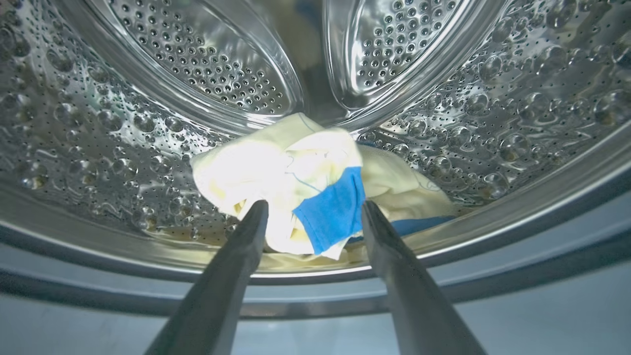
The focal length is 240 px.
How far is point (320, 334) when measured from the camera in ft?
0.575

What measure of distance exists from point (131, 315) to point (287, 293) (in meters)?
0.107

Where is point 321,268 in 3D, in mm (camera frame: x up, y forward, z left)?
(-81, 203, -5)

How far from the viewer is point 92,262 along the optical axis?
15.2 centimetres

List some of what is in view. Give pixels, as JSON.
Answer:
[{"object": "clothes", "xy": [276, 167]}, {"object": "steel drum", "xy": [99, 124]}]

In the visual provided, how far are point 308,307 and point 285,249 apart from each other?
4.8 centimetres

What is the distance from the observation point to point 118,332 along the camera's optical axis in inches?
5.63

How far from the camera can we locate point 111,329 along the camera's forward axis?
0.464ft

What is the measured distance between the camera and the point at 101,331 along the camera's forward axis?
0.451ft

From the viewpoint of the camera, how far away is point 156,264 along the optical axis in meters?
0.178

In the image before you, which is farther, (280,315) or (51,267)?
(280,315)

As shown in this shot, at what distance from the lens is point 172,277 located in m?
0.181

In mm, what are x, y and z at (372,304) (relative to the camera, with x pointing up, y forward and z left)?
(-100, 180, -43)

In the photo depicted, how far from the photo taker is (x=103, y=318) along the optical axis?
0.141 m

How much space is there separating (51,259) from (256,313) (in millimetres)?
136
